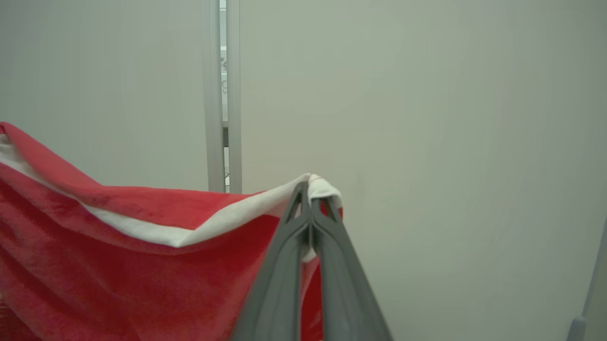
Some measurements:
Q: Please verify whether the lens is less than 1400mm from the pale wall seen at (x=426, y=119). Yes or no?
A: Yes.
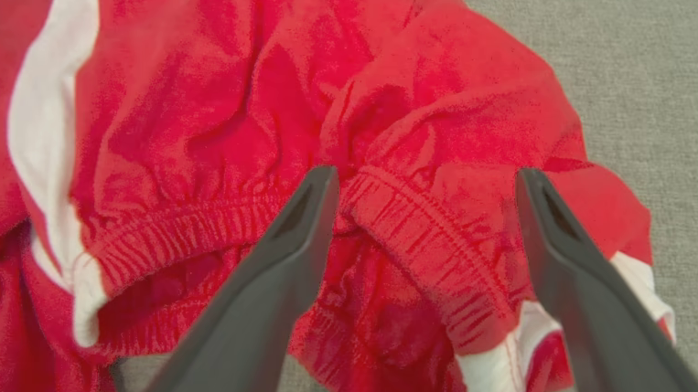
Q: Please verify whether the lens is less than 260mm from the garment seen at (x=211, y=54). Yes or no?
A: Yes.
